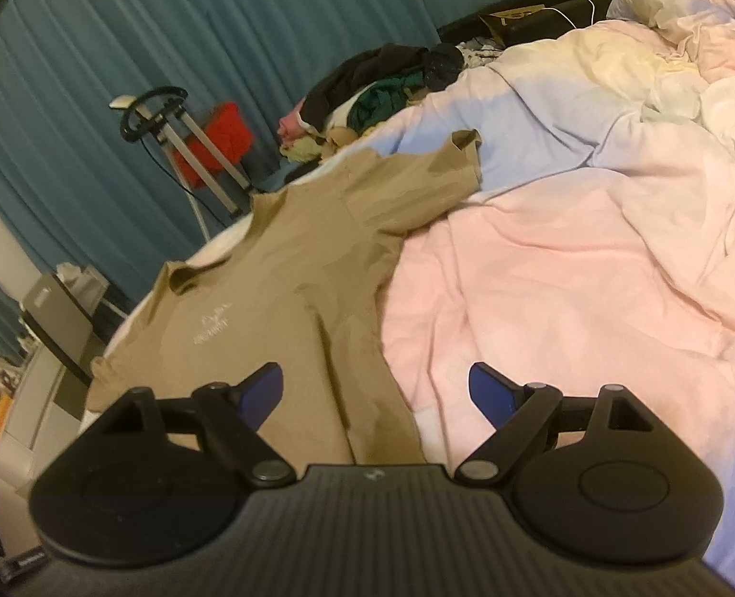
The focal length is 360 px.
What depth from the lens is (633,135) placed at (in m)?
0.248

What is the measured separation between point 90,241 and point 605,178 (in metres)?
2.249

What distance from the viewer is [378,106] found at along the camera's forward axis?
3.427 feet

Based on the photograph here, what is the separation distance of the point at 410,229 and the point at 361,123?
2.895 feet

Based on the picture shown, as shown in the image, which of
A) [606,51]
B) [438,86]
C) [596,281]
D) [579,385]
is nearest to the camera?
[579,385]

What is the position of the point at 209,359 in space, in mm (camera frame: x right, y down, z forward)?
(-188, 73, 390)

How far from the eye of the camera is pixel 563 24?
691 mm

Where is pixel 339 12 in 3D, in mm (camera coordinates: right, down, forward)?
(-130, -1249, 1180)

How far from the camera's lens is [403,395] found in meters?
0.243

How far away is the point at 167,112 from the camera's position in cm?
91.3

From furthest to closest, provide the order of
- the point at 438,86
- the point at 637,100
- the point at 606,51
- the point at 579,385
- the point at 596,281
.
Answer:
the point at 438,86
the point at 606,51
the point at 637,100
the point at 596,281
the point at 579,385

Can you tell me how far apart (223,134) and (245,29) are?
1.906 feet

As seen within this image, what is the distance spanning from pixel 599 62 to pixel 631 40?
0.469 feet

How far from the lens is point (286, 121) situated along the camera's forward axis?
1.258 meters

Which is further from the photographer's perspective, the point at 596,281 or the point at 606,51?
the point at 606,51

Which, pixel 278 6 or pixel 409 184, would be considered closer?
pixel 409 184

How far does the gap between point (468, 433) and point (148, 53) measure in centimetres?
182.2

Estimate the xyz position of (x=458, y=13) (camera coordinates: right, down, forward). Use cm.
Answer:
(42.2, -133.9, 123.4)

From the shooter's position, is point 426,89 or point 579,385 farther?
point 426,89

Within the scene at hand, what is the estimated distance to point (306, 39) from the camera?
4.063 ft

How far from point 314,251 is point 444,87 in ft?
2.978

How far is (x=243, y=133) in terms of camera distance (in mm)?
1125

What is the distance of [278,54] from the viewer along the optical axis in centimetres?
126.0
